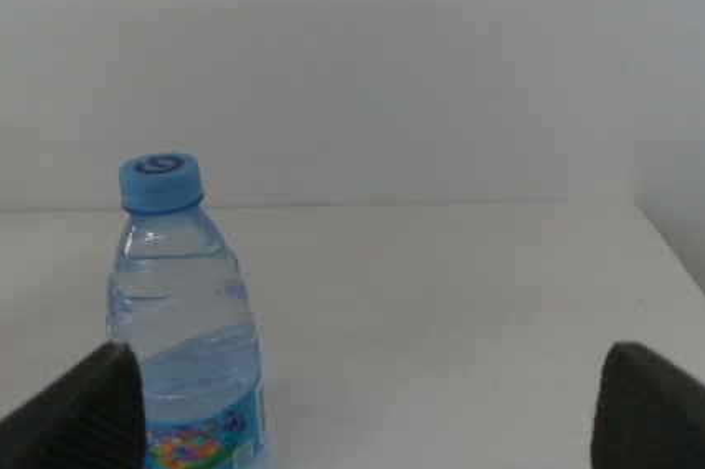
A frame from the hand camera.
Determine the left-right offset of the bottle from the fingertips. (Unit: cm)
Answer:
left by 6.9
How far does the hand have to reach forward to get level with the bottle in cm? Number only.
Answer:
17.2
